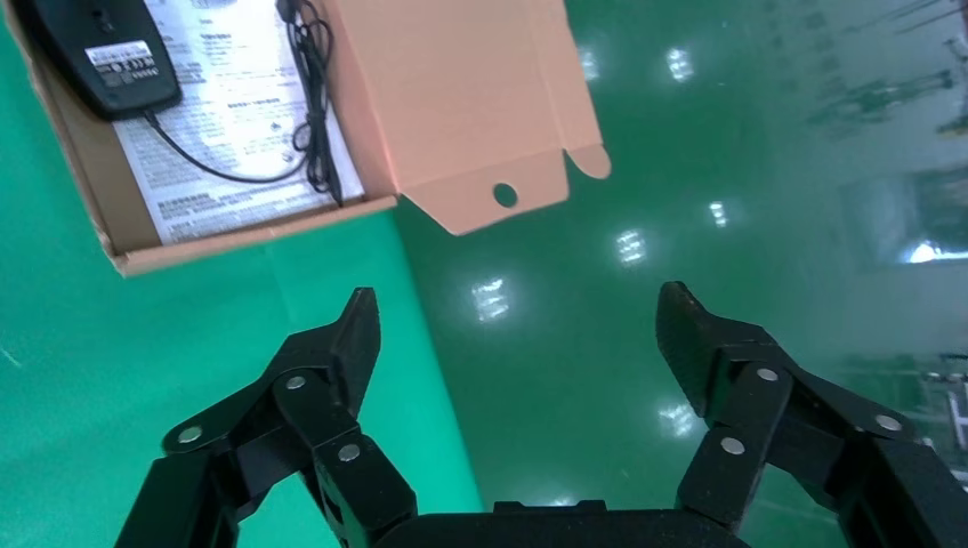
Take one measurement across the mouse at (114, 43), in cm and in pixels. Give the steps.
Actual size ≈ 6.0 cm
Opposite edges: (57, 70), (155, 24)
Size in pixels = √((155 - 57)² + (70 - 24)²) = 108 px
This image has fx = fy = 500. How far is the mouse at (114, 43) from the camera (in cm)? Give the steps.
Depth = focal length × actual size / size in pixels = 500 × 6.0 / 108 = 27.8 cm
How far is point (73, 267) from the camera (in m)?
0.296
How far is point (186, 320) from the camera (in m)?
0.328
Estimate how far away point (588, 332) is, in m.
0.561
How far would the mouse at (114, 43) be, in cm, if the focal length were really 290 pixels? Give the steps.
Depth = focal length × actual size / size in pixels = 290 × 6.0 / 108 = 16.1 cm
